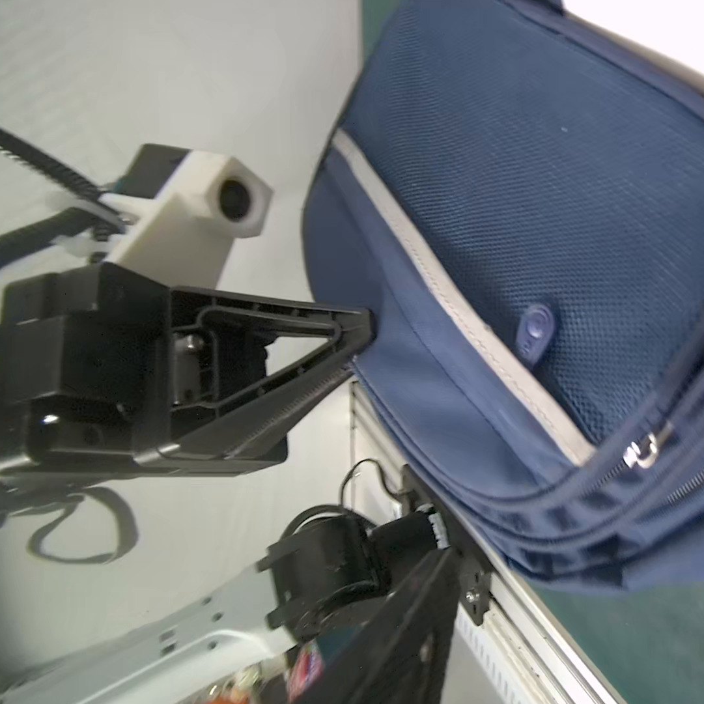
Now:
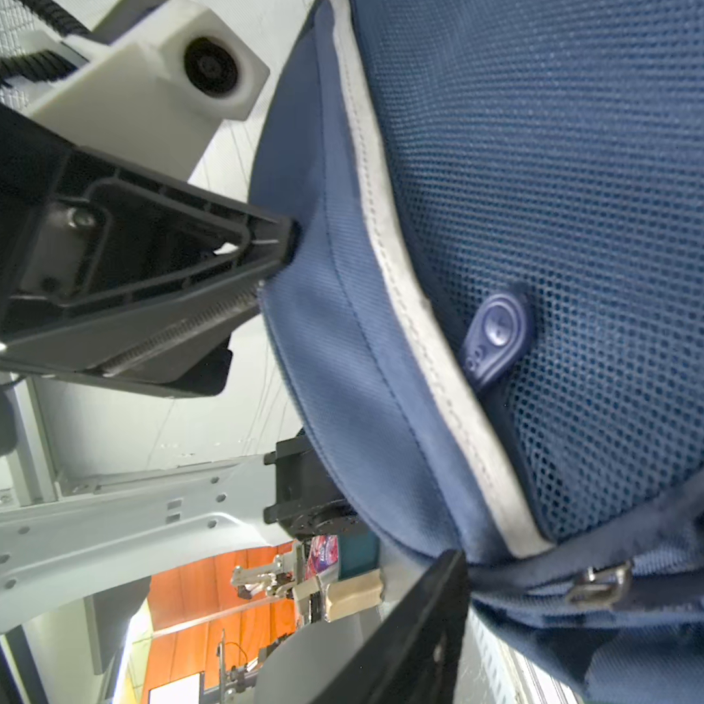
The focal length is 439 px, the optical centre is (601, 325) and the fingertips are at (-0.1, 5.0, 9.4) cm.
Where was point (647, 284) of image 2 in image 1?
[623, 275]
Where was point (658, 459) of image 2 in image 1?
[648, 373]
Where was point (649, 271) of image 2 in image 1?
[623, 269]
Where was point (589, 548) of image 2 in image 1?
[622, 433]
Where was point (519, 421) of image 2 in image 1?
[560, 381]
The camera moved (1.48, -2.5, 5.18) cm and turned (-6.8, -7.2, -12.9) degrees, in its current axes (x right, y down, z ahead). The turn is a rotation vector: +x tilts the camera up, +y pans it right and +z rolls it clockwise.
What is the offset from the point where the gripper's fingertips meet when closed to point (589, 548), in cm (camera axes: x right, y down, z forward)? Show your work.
In image 1: (622, 433)
Lens distortion: small
Without the rotation = (622, 433) rotated by (6.8, 7.2, 12.9) degrees = (658, 388)
Shift in y = 388 - 548 = -160 px
Pixels from centre = 388 - 325 = 63 px
Depth = (focal length * move down - pixels from centre * move ahead) / shift = (439 * (-2.5) - 63 * 5.18) / (-160) = (-1097.5 - 326.34) / (-160) = -1423.84 / (-160) = 8.9 cm
Right of the camera ≈ -0.3 cm
Down from the camera ≈ 4.3 cm
Offset = (right, down, depth) - fingertips = (-0.3, 4.3, 8.9) - (-0.1, 5.0, 9.4) = (-0.2, -0.7, -0.5) cm
Between the fingers? yes
